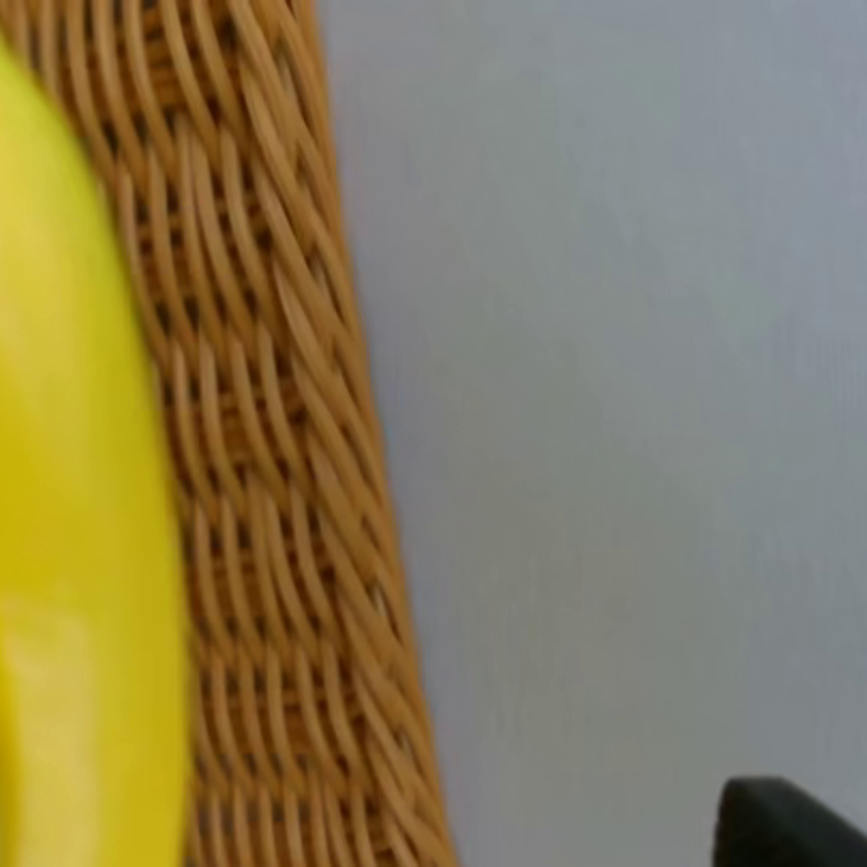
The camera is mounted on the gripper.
In the frame, are the gripper jaws left or right of the banana at (35,534)?
A) right
B) left
-> A)
Moving the orange-tan basket at (268,427) horizontally to reach the banana at (35,534): right or left?
A) left
B) right
-> A)
